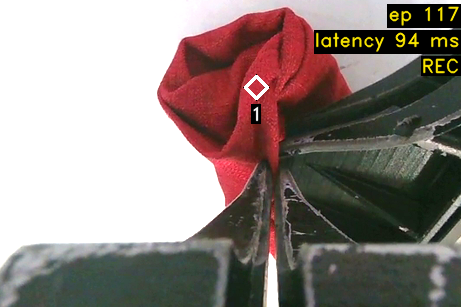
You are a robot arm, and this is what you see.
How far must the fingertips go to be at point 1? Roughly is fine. 4 cm
